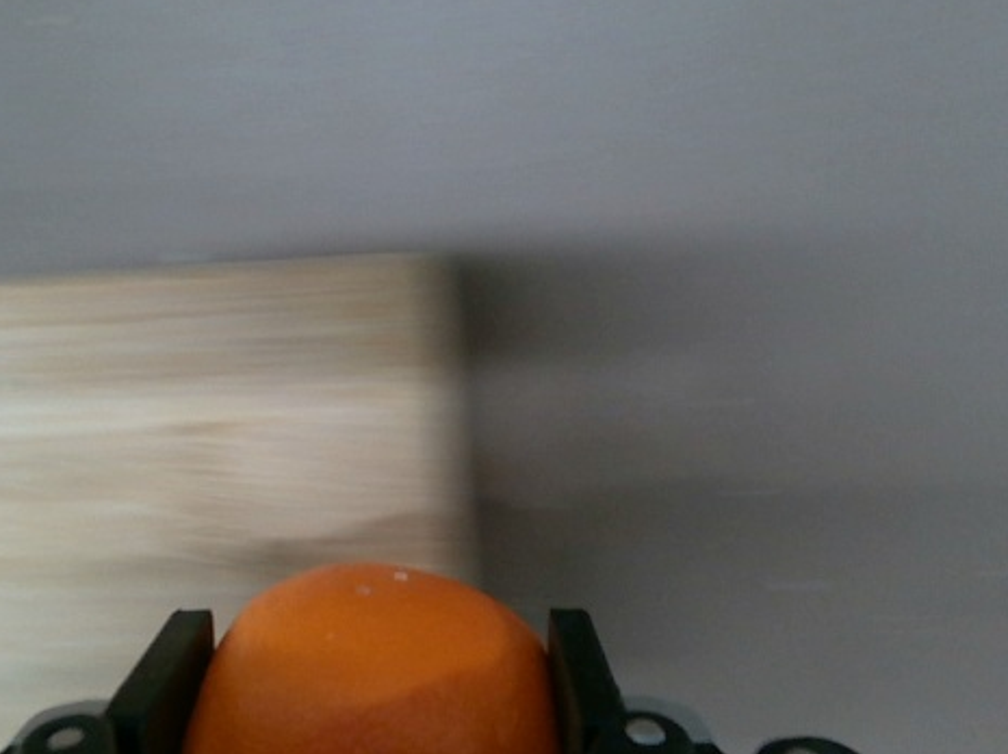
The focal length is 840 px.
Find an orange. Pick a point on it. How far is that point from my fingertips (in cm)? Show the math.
Where the fingertips would meet: at (379, 647), depth ~ 16.4 cm
Orange: at (373, 709), depth ~ 12.8 cm
Ahead = object depth - fingertip depth = 12.8 - 16.4 = -3.6 cm
Right of the fingertips ~ 0.1 cm
Down from the fingertips ~ -0.4 cm
Straight-line distance = sqrt(ahead**2 + right**2 + down**2) = sqrt((-3.6)**2 + 0.1**2 + (-0.4)**2) = 3.6 cm
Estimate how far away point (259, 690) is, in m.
0.133
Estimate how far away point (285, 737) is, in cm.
12.6
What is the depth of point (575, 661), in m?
0.135
